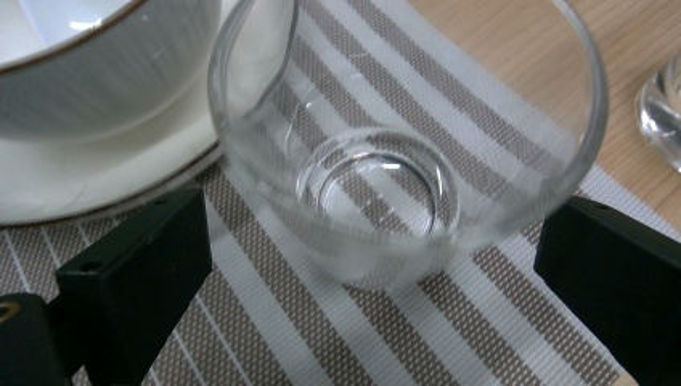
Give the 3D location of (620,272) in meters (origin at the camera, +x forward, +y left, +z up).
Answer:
(0.068, -0.055, -0.016)

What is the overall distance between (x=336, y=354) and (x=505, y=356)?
2.35 inches

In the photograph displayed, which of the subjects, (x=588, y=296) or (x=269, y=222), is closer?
(x=588, y=296)

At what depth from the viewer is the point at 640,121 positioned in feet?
0.503

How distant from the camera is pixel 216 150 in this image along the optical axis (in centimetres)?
14.2

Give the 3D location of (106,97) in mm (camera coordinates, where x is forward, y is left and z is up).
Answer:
(104, 70, 29)

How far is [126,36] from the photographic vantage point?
0.091m

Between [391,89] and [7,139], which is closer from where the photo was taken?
[7,139]

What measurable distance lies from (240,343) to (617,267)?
115 millimetres

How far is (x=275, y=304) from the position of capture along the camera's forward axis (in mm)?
131

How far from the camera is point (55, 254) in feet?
0.462

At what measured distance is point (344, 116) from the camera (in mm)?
161

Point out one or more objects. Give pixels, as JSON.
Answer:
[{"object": "glass", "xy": [402, 153]}]

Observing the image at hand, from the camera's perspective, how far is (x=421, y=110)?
0.160 meters

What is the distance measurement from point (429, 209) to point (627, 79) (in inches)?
4.64

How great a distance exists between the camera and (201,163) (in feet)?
0.459

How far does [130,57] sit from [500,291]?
14.5cm

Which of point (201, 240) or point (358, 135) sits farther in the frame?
point (358, 135)
